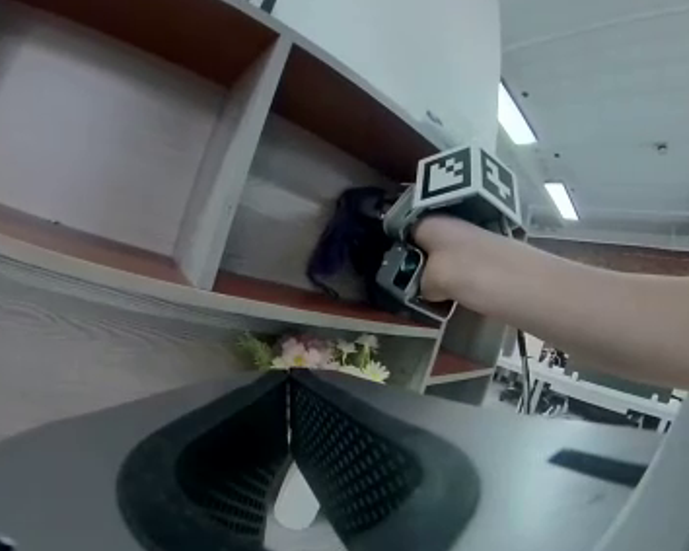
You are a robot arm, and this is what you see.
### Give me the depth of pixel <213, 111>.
The depth is 26.7 cm.

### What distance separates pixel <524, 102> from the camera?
It's roughly 219.0 cm from the lens.

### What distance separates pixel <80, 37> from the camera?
15.7 cm.

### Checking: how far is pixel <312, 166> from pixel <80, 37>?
My estimate is 31.4 cm.

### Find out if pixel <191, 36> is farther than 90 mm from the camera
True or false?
true

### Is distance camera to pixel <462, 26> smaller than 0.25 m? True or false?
false

